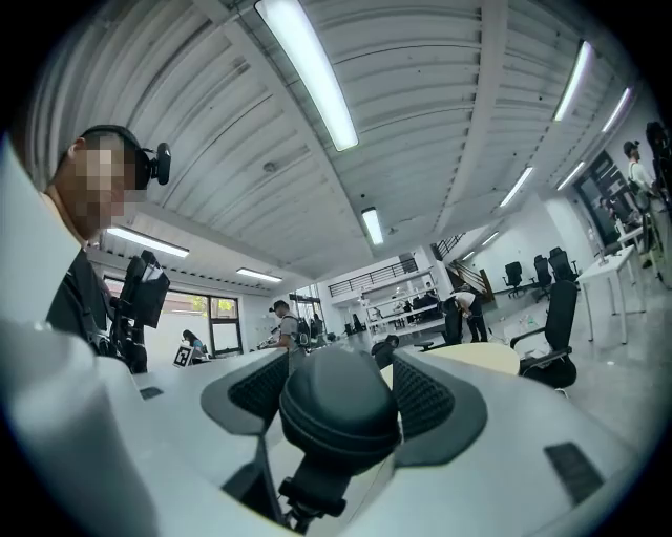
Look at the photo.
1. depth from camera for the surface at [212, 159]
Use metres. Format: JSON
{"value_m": 1.113}
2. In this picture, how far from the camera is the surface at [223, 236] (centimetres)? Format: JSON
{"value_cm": 212.0}
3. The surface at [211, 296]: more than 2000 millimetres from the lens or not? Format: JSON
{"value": true}
